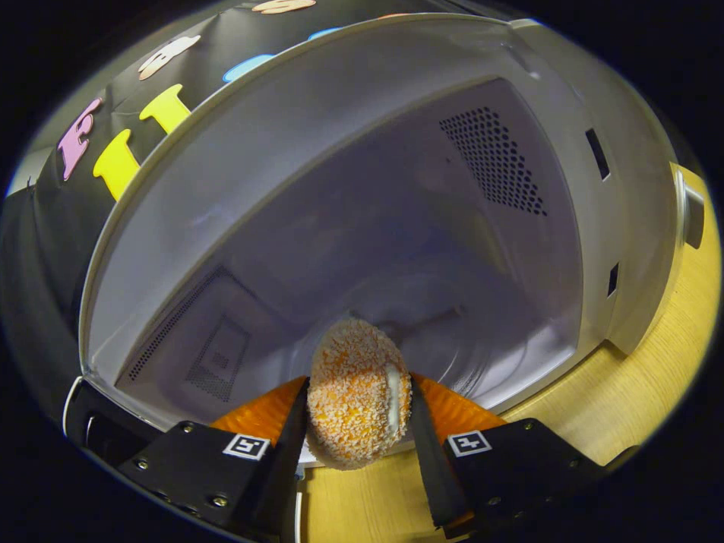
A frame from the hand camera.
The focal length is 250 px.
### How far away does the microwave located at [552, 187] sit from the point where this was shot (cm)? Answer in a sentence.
The distance between the camera and the microwave located at [552, 187] comes out to 6.7 cm.

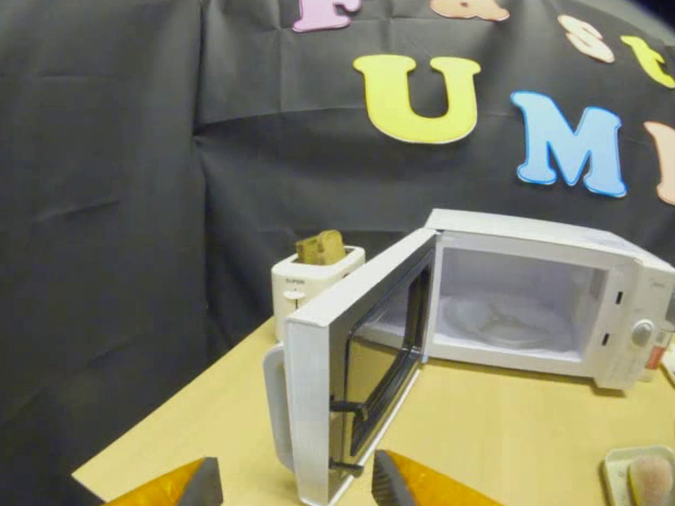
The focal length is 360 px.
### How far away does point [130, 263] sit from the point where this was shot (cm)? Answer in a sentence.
The distance between the camera and point [130, 263] comes out to 79.2 cm.

